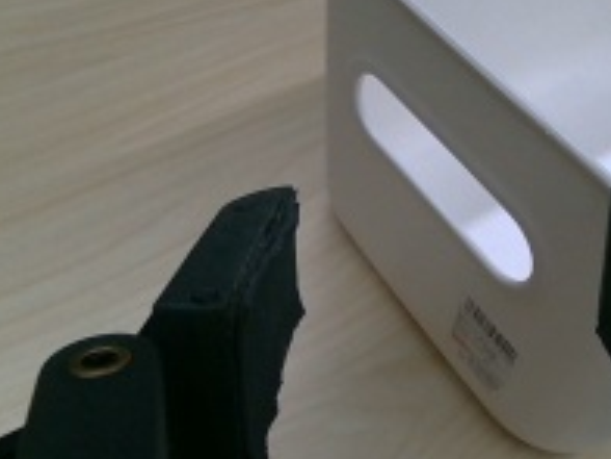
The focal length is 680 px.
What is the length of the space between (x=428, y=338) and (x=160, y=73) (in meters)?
0.204

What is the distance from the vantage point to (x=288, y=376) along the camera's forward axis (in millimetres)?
270

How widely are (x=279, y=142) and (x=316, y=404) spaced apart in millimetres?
137

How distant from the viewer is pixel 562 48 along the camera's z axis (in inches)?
13.88

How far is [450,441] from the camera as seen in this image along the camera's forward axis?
0.830 feet

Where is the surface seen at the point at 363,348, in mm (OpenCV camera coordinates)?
(24, 48, 276)

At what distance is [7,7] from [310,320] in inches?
10.34

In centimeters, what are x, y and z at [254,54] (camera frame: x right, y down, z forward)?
(-2.7, -9.8, 38.2)

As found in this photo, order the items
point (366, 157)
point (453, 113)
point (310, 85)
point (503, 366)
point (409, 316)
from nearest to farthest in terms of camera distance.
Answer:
point (453, 113)
point (503, 366)
point (366, 157)
point (409, 316)
point (310, 85)

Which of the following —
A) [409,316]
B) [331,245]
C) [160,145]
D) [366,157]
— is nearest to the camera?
[366,157]

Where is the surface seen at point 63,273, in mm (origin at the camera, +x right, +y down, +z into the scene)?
(-99, 18, 299)

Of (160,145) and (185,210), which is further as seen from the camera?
(160,145)

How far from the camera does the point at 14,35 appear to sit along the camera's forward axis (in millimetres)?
388

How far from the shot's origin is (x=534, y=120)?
14.7 centimetres

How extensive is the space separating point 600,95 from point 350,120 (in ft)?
0.640

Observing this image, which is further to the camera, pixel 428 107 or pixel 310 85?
pixel 310 85

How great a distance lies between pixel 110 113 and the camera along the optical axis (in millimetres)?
354

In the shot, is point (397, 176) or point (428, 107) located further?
point (397, 176)

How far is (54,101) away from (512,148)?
0.881 feet

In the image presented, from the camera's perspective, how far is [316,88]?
1.200 ft

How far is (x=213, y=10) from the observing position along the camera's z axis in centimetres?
40.3

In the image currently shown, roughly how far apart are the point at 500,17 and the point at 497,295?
16.8cm

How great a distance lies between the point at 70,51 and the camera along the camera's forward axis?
15.03 inches
